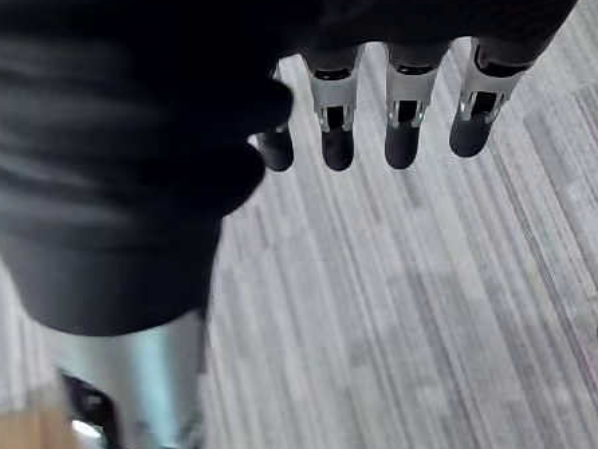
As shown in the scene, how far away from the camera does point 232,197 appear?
66mm

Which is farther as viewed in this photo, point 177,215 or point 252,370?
point 252,370

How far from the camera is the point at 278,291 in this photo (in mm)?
792

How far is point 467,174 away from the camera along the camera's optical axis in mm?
608

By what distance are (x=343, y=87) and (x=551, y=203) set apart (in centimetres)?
51.9

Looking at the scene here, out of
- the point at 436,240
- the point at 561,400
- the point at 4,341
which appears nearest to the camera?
the point at 561,400

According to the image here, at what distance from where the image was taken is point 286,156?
20.5 cm

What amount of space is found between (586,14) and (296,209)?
0.542 meters

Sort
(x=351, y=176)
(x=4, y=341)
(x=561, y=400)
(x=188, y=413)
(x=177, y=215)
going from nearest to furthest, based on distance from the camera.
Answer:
(x=177, y=215)
(x=188, y=413)
(x=561, y=400)
(x=351, y=176)
(x=4, y=341)

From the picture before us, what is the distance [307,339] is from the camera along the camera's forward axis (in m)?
0.740

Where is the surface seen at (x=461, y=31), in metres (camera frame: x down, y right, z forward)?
(-0.033, 0.028, 0.070)

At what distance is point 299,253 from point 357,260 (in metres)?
0.124

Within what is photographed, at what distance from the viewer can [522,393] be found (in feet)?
1.724

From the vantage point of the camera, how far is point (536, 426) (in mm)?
510

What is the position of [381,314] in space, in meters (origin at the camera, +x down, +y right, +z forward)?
(0.151, 0.139, 0.661)

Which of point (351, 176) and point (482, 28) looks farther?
point (351, 176)

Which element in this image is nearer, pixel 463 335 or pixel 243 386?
pixel 463 335

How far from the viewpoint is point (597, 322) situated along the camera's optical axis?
489 mm

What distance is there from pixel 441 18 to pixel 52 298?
0.075 meters

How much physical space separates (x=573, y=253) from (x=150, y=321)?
0.597 meters

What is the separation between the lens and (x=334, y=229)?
73.3 cm

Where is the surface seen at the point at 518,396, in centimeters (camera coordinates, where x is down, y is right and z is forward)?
(24.2, 30.9, 52.8)

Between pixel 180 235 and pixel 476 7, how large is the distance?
5.9 cm
